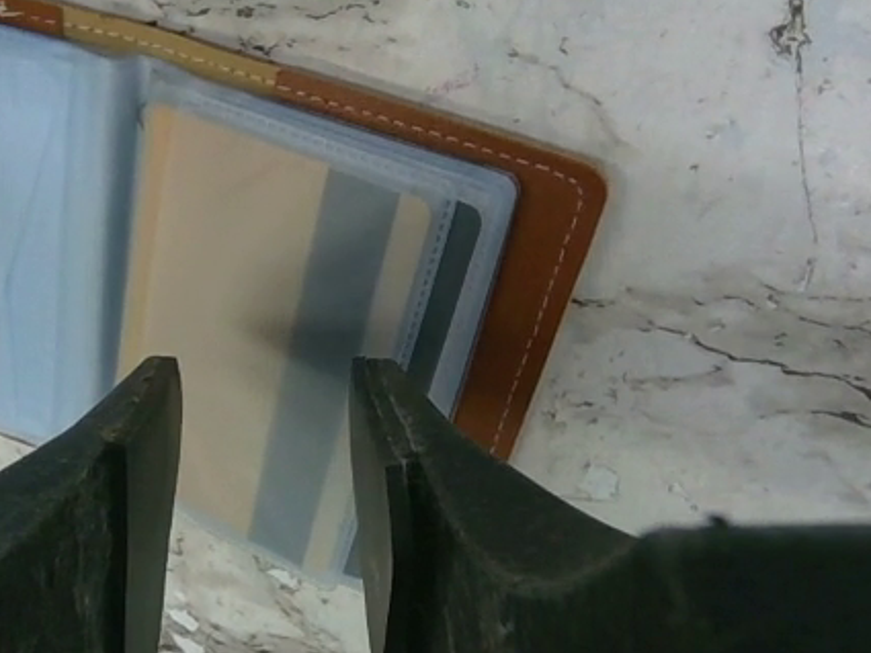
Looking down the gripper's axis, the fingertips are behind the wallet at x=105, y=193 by 37 mm.
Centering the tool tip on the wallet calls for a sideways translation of 31 mm left.
